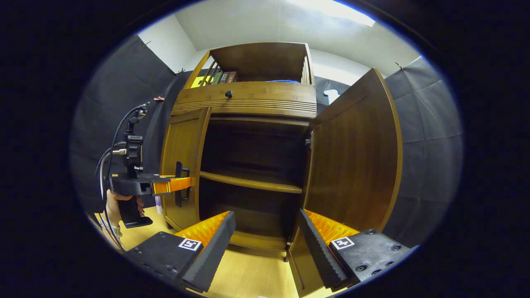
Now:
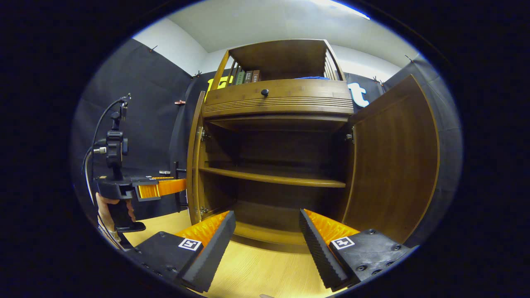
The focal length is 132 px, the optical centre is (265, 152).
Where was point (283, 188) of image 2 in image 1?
[248, 190]
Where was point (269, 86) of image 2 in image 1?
[235, 87]
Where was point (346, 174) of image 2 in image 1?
[303, 180]
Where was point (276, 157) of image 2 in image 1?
[242, 159]
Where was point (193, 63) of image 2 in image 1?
[180, 61]
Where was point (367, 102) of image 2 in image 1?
hidden
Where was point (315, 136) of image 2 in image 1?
[283, 140]
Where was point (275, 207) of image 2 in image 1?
[240, 209]
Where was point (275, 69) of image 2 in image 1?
[253, 71]
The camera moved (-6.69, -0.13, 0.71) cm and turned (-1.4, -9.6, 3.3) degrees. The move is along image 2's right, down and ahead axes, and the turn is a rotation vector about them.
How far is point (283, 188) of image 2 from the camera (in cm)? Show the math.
Match in image 1: (248, 190)
Lens distortion: too large to triangulate
Depth by eye ≈ 77.3 cm
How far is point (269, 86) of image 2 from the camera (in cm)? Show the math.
Match in image 1: (235, 87)
Lens distortion: too large to triangulate
Depth by eye ≈ 41.5 cm
